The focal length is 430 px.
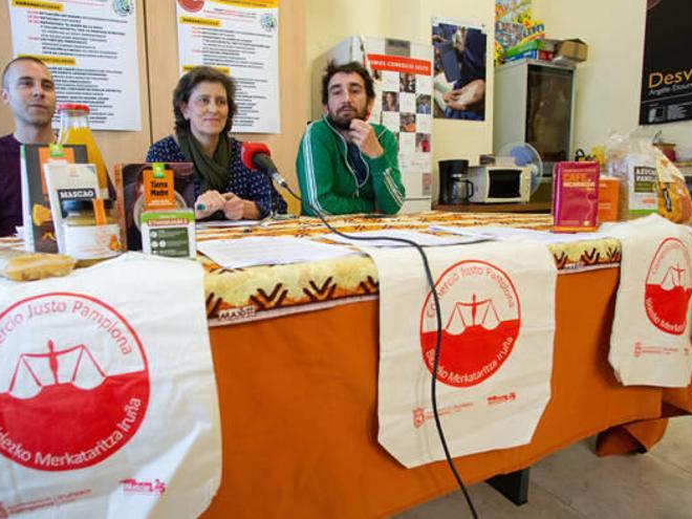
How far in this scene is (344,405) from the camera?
2.07 ft

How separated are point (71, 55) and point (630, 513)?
2673 millimetres

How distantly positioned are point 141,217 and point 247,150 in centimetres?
60

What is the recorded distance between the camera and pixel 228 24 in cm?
231

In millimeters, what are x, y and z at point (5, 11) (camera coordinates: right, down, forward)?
(-1542, -1127, 1820)

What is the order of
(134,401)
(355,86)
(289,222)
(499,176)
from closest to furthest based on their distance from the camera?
(134,401) < (289,222) < (355,86) < (499,176)

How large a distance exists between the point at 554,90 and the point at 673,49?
732 millimetres

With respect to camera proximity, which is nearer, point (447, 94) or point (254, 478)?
point (254, 478)

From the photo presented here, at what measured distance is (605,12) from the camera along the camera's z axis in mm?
3634

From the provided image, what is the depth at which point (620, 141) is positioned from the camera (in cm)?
112

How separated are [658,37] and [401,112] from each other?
2016 millimetres

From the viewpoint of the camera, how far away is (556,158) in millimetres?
3658

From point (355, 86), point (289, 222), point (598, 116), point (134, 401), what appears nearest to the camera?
point (134, 401)

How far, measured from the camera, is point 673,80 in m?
3.29

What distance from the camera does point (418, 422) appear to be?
675mm

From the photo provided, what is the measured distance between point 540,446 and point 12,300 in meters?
0.88

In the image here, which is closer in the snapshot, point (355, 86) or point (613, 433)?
point (613, 433)

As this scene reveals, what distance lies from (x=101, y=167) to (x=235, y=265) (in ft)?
1.03

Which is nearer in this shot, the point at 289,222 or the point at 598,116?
the point at 289,222

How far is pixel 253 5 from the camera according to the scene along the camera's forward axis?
2.36 metres

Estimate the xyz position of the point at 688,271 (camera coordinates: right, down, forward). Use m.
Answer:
(0.73, 0.02, 1.02)

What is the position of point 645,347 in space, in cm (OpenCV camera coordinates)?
(62, 18, 97)

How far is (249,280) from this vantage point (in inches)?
20.9
